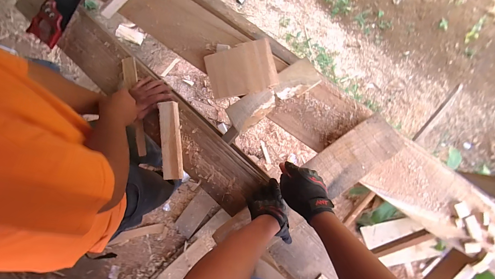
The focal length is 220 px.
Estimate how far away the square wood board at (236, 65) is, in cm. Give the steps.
Edge pixels: (208, 78), (274, 60)
True span ~ 20.1 cm
Span in the image = sqrt((274 - 208)**2 + (78 - 60)**2) = 68 px
Distance from the camera = focal length * true span / span in the image = 220 * 20.1 / 68 = 65.0 cm
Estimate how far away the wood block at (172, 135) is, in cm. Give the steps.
Edge pixels: (168, 101), (173, 179)
True span ~ 24.0 cm
Span in the image = sqrt((173 - 168)**2 + (179 - 101)**2) = 78 px
Distance from the camera = focal length * true span / span in the image = 220 * 24.0 / 78 = 67.7 cm
